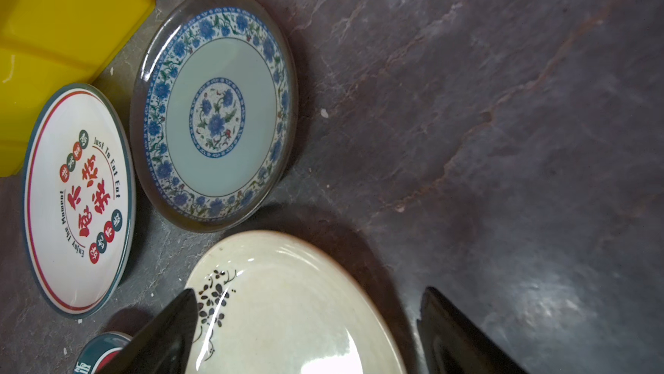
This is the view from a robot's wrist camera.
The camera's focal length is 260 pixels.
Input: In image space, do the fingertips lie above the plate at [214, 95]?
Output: no
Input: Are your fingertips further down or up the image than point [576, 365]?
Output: up
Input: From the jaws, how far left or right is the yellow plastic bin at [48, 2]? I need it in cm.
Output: left: 18.1 centimetres
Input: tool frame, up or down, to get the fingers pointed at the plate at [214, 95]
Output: up
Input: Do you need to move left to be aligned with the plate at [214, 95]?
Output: yes
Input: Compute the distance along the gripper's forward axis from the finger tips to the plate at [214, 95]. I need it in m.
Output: about 0.125 metres
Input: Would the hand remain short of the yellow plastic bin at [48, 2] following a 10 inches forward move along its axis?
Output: no
